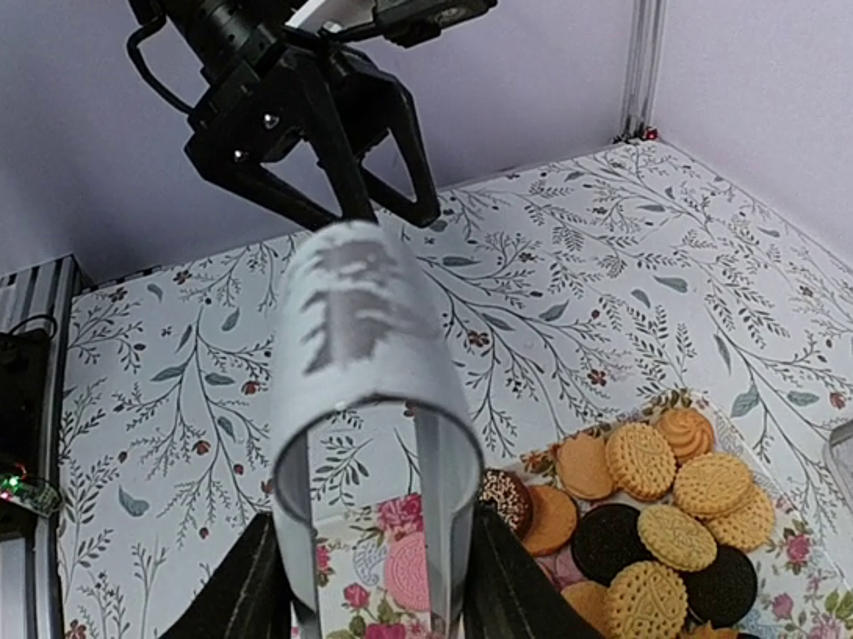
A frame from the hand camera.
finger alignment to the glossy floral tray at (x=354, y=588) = Left by 1 centimeter, then down by 17 centimeters.
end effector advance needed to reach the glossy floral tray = 8 centimeters.
